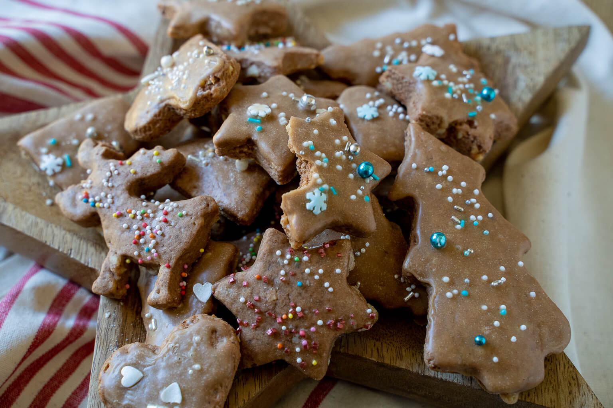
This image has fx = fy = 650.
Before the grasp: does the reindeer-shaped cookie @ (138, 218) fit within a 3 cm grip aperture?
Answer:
Nope
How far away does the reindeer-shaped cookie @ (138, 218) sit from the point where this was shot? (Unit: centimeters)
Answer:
It's about 21.9 cm away.
